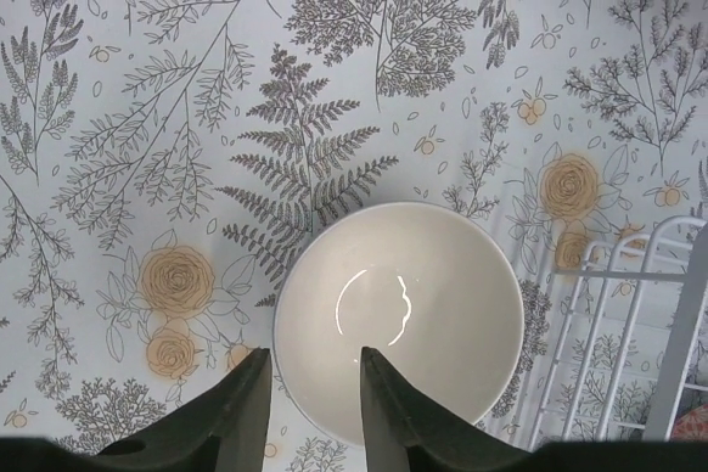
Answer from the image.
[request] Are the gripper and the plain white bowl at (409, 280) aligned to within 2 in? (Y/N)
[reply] N
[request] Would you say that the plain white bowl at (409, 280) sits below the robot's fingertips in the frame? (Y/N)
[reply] N.
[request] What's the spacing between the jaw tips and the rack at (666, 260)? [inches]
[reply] 10.8 in in a straight line.
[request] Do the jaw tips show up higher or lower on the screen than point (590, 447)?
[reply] The jaw tips are higher in the image.
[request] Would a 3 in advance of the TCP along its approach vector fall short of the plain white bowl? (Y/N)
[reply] Y
